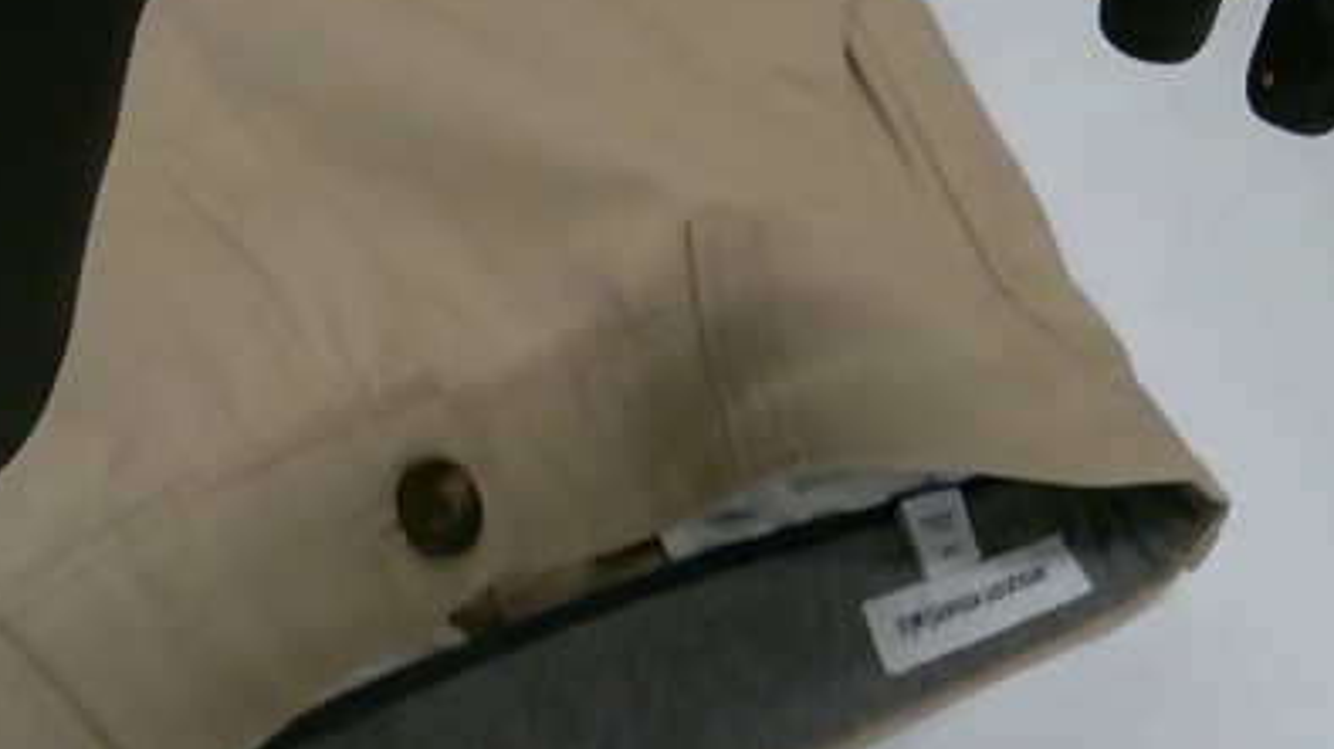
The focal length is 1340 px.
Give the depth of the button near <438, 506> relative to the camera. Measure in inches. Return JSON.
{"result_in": 9.4}
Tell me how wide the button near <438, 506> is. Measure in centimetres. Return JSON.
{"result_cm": 1.6}
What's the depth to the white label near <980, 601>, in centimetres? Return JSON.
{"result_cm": 31.5}
